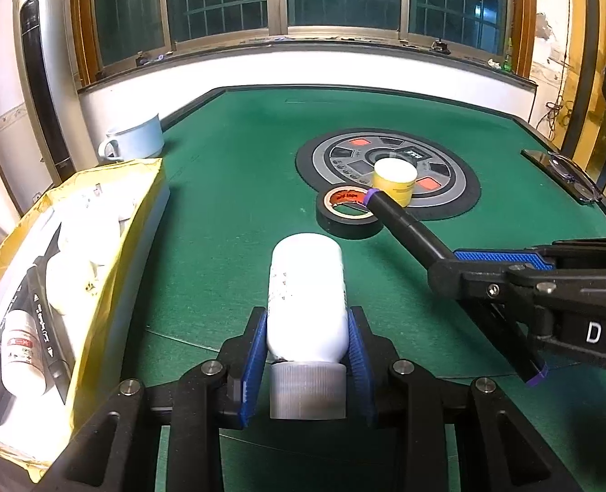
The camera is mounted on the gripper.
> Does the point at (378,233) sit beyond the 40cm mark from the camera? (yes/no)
no
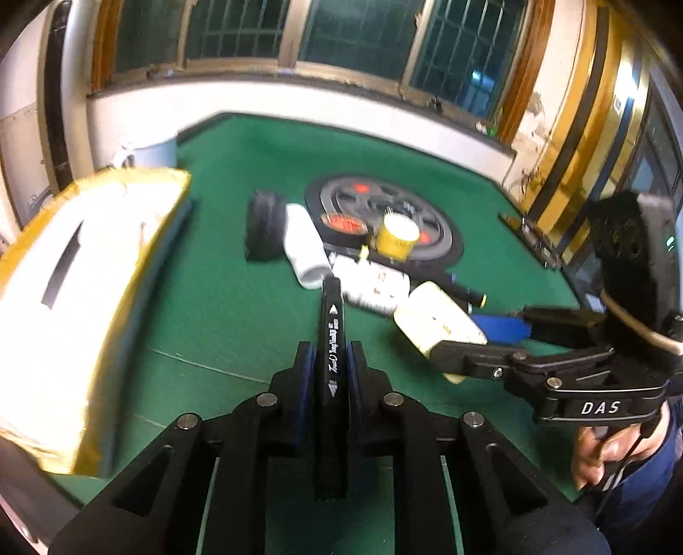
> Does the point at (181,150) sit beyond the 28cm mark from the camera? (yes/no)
yes
